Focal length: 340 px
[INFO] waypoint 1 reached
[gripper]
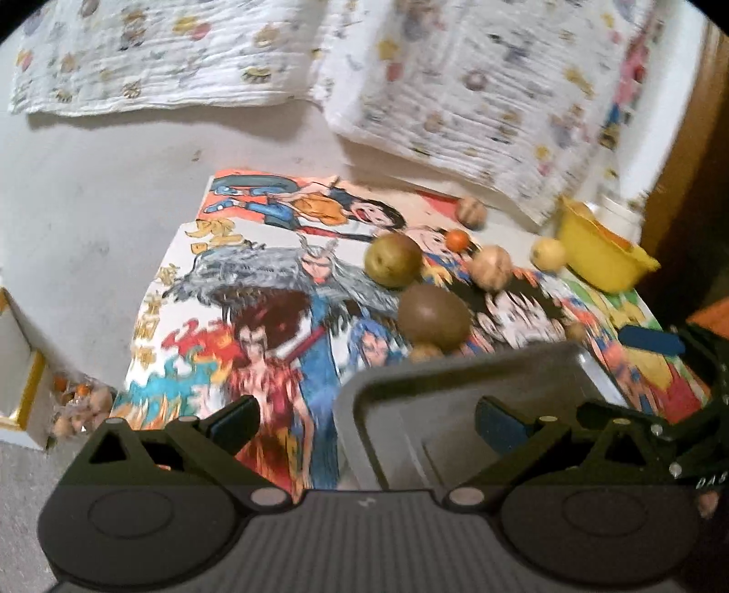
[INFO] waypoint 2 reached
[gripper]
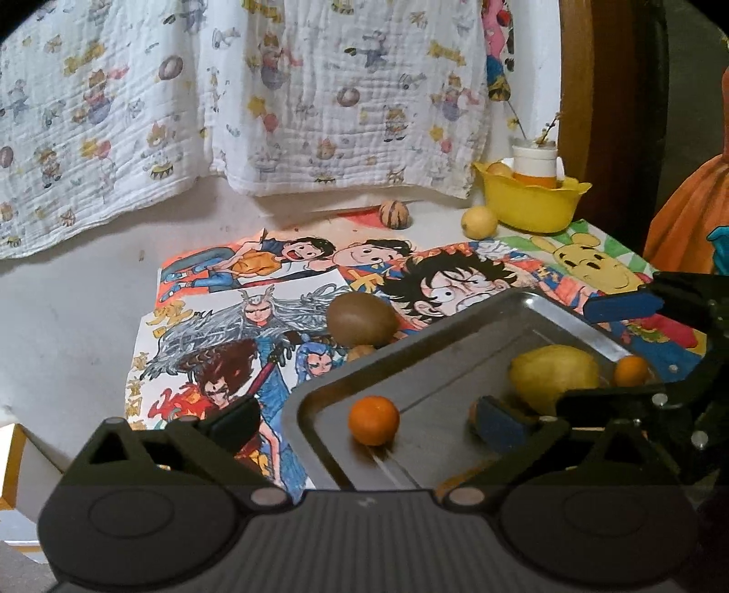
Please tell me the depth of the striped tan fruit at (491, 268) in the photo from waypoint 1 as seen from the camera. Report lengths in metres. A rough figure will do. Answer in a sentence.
Along the camera's viewing axis, the striped tan fruit at (491, 268) in the photo from waypoint 1 is 0.36 meters out.
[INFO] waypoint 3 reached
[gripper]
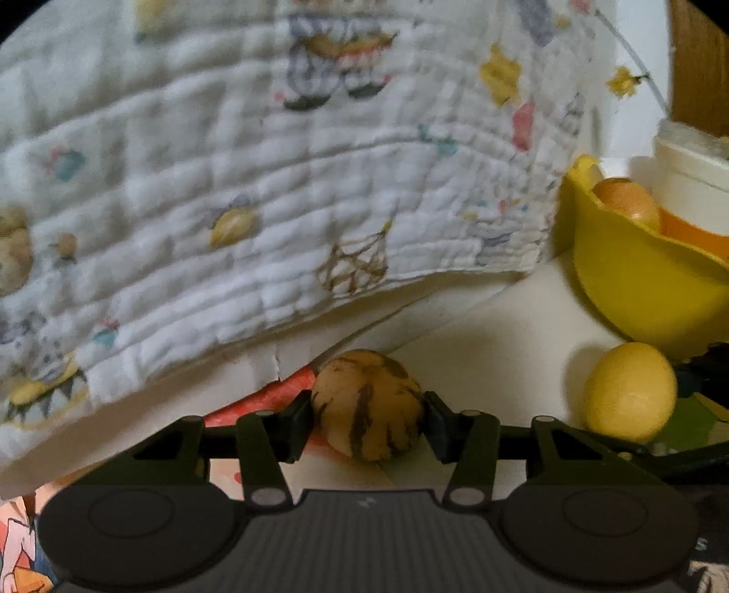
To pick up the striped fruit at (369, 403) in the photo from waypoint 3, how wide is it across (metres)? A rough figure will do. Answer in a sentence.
From the image, the width of the striped fruit at (369, 403) in the photo from waypoint 3 is estimated at 0.05 meters.
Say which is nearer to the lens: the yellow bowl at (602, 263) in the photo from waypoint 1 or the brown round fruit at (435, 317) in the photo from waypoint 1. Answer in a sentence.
Of the yellow bowl at (602, 263) in the photo from waypoint 1 and the brown round fruit at (435, 317) in the photo from waypoint 1, the lower depth value goes to the brown round fruit.
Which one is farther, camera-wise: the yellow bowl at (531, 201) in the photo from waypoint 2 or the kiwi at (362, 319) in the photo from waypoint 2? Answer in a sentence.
Depth comparison of the yellow bowl at (531, 201) in the photo from waypoint 2 and the kiwi at (362, 319) in the photo from waypoint 2: the farther is the yellow bowl.
